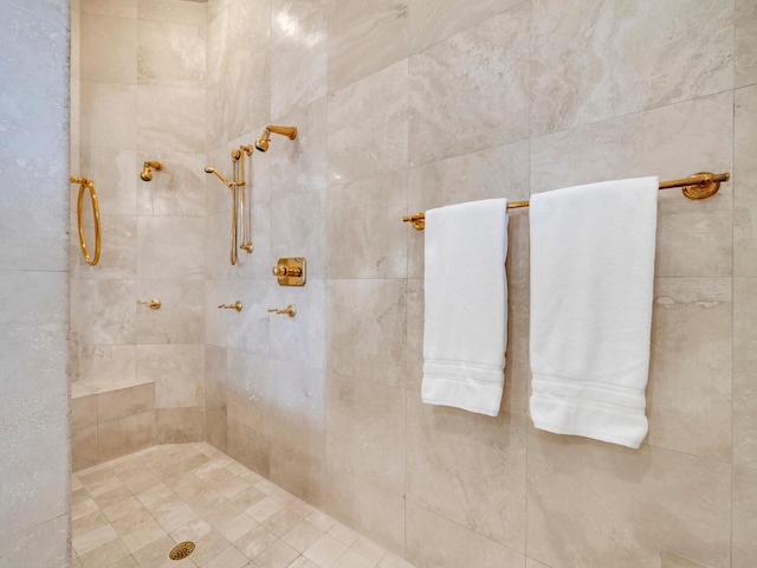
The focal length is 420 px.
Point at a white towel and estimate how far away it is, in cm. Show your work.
Location: (591, 308)
Edges: (589, 436), (596, 185)
Apparent span = √((596 - 589)² + (436 - 185)²) = 251 px
Actual span ≈ 65.0 cm
Distance from the camera = focal length · actual span / apparent span = 420 · 65.0 / 251 = 108.8 cm
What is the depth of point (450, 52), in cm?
140.8
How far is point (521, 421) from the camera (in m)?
1.276
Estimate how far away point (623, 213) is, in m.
1.040
